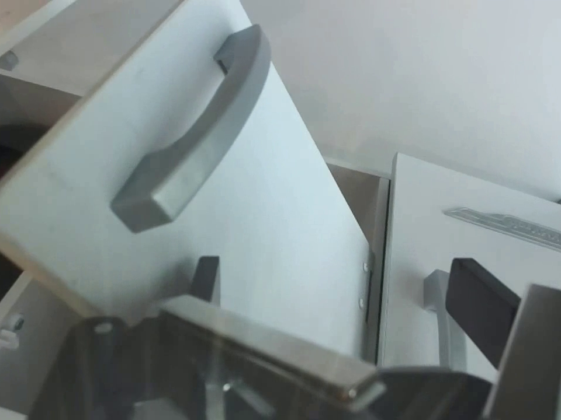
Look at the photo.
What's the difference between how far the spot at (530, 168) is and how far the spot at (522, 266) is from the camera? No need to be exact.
Estimated 4 inches.
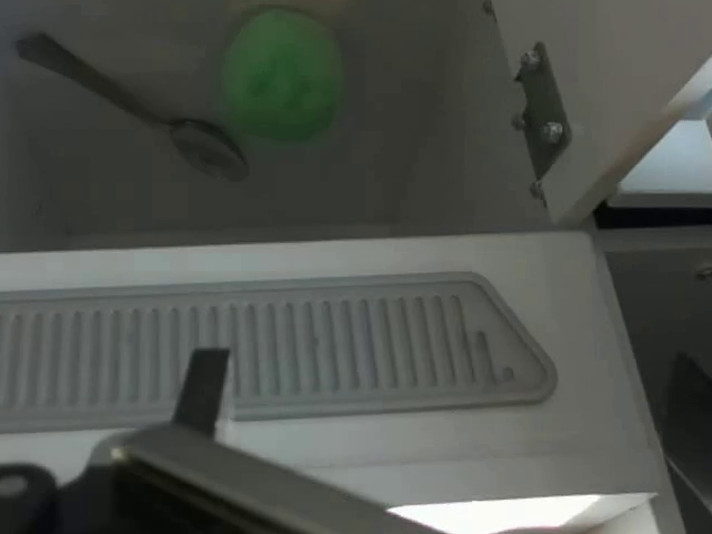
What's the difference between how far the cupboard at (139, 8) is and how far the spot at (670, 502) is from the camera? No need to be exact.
Estimated 6 inches.
